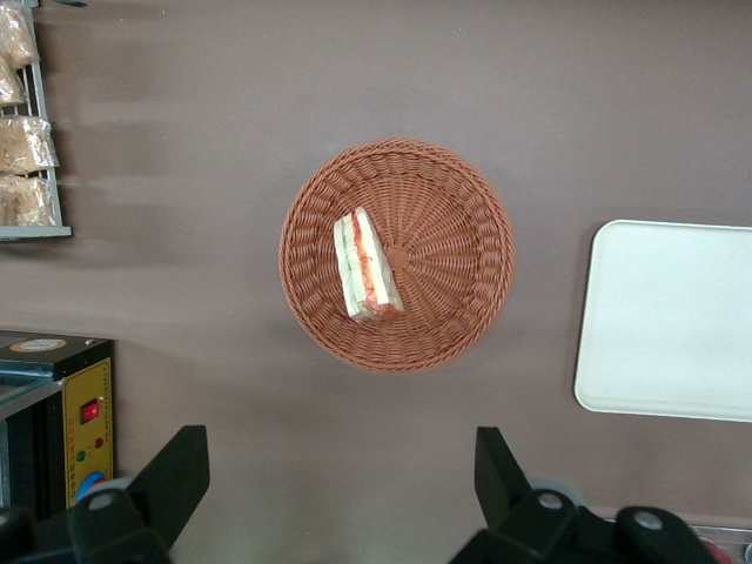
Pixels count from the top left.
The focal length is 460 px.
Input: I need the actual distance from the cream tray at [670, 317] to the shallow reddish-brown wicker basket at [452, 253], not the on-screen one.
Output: Around 31.1 cm
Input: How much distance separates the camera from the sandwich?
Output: Around 52.6 cm
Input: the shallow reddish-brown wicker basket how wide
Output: Around 29.1 cm
